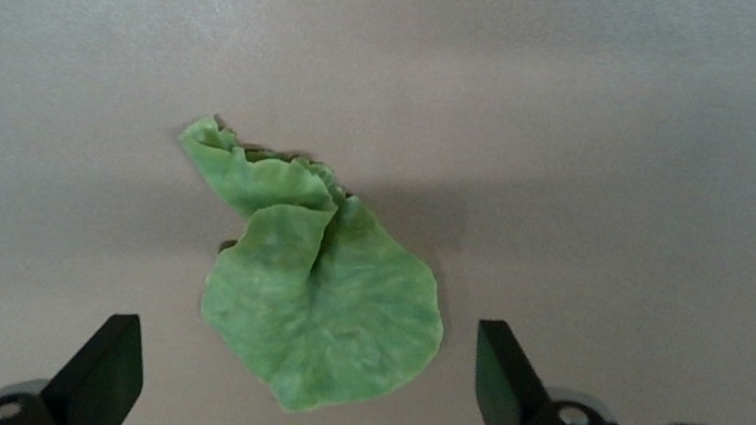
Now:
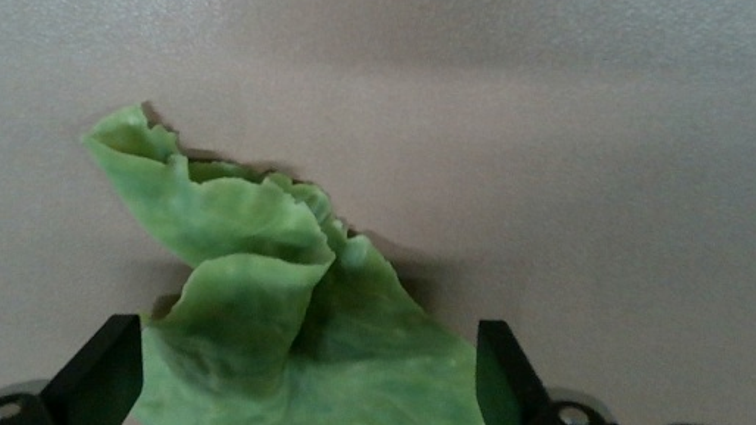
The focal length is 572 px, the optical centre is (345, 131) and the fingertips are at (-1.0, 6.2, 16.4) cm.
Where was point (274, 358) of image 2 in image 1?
[300, 271]
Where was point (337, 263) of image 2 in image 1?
[339, 213]
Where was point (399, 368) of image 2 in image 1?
[382, 285]
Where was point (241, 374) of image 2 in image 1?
[280, 283]
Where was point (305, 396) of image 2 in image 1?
[320, 304]
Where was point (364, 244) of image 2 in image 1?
[356, 202]
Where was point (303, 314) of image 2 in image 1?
[318, 244]
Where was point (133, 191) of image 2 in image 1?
[210, 170]
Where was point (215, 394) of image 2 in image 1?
[264, 297]
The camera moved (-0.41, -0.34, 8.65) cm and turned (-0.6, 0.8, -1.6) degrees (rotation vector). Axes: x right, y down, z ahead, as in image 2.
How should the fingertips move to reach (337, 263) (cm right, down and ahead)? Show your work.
Same point in image 1: (339, 213)
Lens distortion: small
Corrected for the turn = (339, 213) rotated by (0.6, -0.8, 1.6) degrees = (329, 207)
Parallax in y = 207 − 263 = -56 px
Pixels from centre = 207 − 131 = 76 px
Depth = (focal length × move down − pixels from centre × move ahead) ÷ parallax = (572 × (-0.34) − 76 × 8.65) ÷ (-56) = (-194.48 − 657.4) ÷ (-56) = -851.88 ÷ (-56) = 15.2 cm
Right of the camera = (x − centre x) × depth ÷ focal length = (337 − 345) × 15.2 ÷ 572 = -0.2 cm
Down from the camera = (y − centre y) × depth ÷ focal length = (263 − 131) × 15.2 ÷ 572 = 3.5 cm
Offset = (right, down, depth) − fingertips = (-0.2, 3.5, 15.2) − (-1.0, 6.2, 16.4) = (0.8, -2.7, -1.2) cm
Is that point where the fingertips would close? no
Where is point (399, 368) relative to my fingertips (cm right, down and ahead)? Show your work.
Same point in image 1: (382, 285)
Lens distortion: small
Corrected for the turn = (382, 285) rotated by (0.6, -0.8, 1.6) degrees = (370, 279)
Parallax in y = 279 − 368 = -89 px
Pixels from centre = 279 − 131 = 148 px
Depth = (focal length × move down − pixels from centre × move ahead) ÷ parallax = (572 × (-0.34) − 148 × 8.65) ÷ (-89) = (-194.48 − 1280.2) ÷ (-89) = -1474.68 ÷ (-89) = 16.6 cm
Right of the camera = (x − centre x) × depth ÷ focal length = (399 − 345) × 16.6 ÷ 572 = 1.6 cm
Down from the camera = (y − centre y) × depth ÷ focal length = (368 − 131) × 16.6 ÷ 572 = 6.9 cm
Offset = (right, down, depth) − fingertips = (1.6, 6.9, 16.6) − (-1.0, 6.2, 16.4) = (2.6, 0.7, 0.2) cm
Is that point where the fingertips would close? maybe
